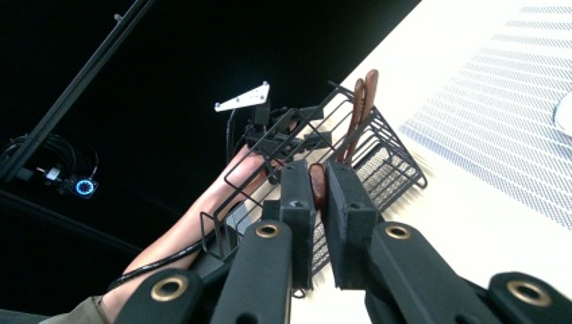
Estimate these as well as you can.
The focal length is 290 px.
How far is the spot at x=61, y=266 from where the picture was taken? about 40.1 inches
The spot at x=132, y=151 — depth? about 44.7 inches
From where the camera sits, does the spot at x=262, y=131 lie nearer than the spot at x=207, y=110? yes
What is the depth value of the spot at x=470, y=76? about 14.5 inches
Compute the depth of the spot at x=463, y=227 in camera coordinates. about 10.8 inches
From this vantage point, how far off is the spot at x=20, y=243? about 37.5 inches
